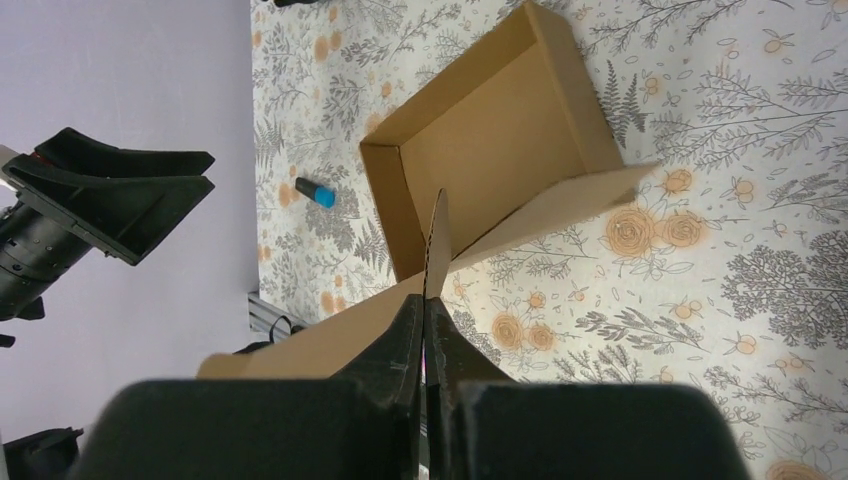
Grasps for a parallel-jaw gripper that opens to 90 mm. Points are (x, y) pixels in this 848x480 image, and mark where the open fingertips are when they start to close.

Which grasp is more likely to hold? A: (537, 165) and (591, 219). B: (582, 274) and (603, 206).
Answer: A

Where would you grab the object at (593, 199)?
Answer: [[526, 194], [555, 226]]

